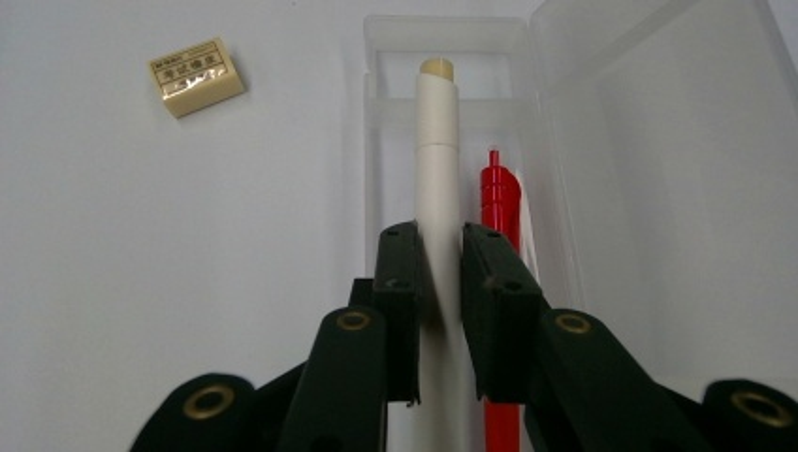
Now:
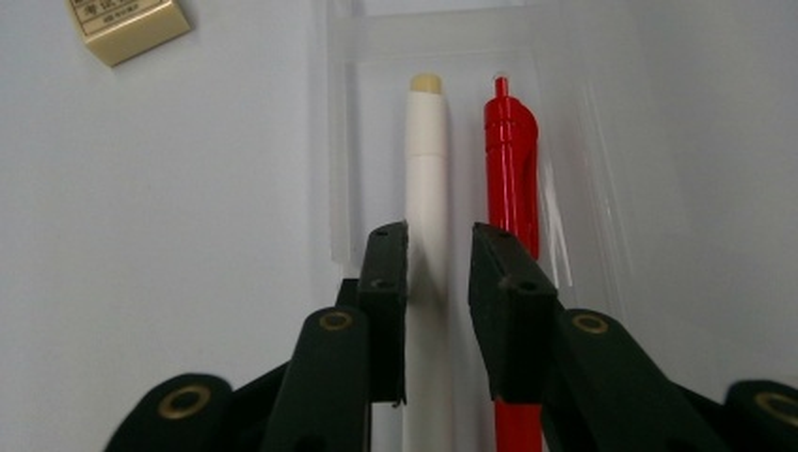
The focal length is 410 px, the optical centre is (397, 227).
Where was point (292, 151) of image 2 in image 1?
[327, 198]
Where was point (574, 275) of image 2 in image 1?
hidden
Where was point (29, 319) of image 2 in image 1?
[102, 325]
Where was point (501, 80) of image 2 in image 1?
[494, 152]
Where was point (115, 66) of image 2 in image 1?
[181, 118]
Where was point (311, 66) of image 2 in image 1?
[344, 129]
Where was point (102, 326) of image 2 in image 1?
[165, 334]
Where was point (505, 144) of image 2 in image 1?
[496, 202]
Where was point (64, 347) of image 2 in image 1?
[133, 350]
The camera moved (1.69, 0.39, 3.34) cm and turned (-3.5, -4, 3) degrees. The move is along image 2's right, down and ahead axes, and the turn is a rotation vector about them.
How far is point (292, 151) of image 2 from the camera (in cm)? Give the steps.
Same point in image 1: (327, 198)
Lens distortion: small
With the camera's turn undone = (327, 198) rotated by (3.5, 4, -3) degrees = (354, 176)
Parallax in x = 354 - 292 = 62 px
Pixels from centre = 354 - 397 = -43 px
Depth = (focal length × move right - pixels from centre × move ahead) / parallax = (410 × 1.69 - (-43) × 3.34) / 62 = (692.9 - (-143.62)) / 62 = 836.52 / 62 = 13.5 cm
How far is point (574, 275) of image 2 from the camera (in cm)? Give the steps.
Same point in image 1: hidden, so can't triangulate
Estimated depth ≈ 12.1 cm
